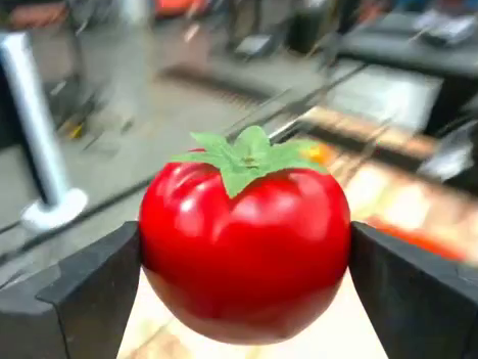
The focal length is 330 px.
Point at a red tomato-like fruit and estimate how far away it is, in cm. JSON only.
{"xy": [245, 248], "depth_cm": 8.6}
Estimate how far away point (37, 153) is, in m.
1.606
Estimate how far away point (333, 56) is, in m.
1.033
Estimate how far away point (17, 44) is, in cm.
134.0
